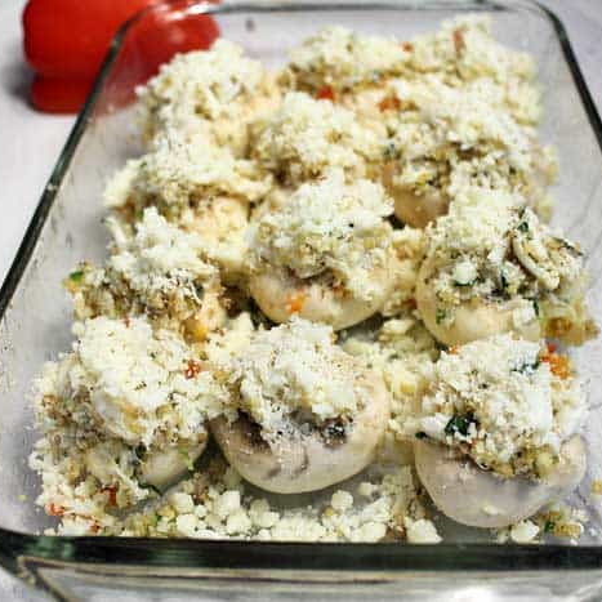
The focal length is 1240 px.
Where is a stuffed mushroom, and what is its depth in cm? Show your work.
Pixel: (499, 432)
Edge pixels: (471, 525), (530, 342)
Span in pixels = √((530 − 471)² + (525 − 342)²) = 192 px
Actual span ≈ 5.4 cm
Depth = focal length × actual span ÷ span in pixels = 1240 × 5.4 ÷ 192 = 34.9 cm
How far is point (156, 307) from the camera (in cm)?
38.4
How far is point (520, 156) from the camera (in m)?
0.42
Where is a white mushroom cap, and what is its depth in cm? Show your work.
Pixel: (491, 487)
Edge pixels: (423, 485), (578, 484)
Span in pixels = √((578 − 423)² + (485 − 484)²) = 155 px
Actual span ≈ 4.3 cm
Depth = focal length × actual span ÷ span in pixels = 1240 × 4.3 ÷ 155 = 34.4 cm
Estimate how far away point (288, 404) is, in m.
0.35
